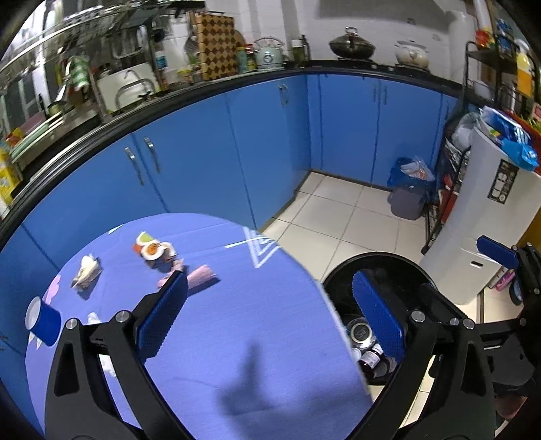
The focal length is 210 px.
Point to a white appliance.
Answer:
(480,217)

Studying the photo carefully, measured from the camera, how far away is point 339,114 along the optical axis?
1.111 metres

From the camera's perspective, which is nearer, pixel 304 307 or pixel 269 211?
pixel 304 307

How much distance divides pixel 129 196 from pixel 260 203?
66.0cm

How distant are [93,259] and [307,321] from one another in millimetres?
356

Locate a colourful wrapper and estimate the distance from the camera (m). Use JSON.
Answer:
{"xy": [154, 250], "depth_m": 0.244}

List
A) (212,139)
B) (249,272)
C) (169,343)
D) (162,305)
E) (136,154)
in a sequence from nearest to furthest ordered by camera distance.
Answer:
(162,305), (169,343), (249,272), (136,154), (212,139)

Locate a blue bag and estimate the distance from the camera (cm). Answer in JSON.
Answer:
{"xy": [399, 176], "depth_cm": 97.1}

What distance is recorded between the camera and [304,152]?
129.3 centimetres

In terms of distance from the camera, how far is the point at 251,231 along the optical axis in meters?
0.303

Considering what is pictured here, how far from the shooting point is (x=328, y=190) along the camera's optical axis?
52.97 inches

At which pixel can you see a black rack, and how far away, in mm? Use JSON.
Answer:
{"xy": [446, 190], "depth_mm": 676}

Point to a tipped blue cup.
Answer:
(44, 320)

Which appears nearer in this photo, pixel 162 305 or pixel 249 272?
pixel 162 305

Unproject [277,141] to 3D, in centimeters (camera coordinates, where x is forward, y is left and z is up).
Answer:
(98.1, -3.6, 37.2)

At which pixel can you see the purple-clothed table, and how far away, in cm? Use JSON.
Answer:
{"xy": [237, 322], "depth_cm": 20.2}

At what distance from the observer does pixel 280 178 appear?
43.82 inches

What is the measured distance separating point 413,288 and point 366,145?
107.4cm

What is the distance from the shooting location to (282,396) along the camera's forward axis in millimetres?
136

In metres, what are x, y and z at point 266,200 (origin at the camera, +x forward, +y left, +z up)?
(1.070, 0.016, 0.088)

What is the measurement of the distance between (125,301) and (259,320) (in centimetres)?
19.5

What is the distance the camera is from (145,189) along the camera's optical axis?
0.493m

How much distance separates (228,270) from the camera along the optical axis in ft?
0.835
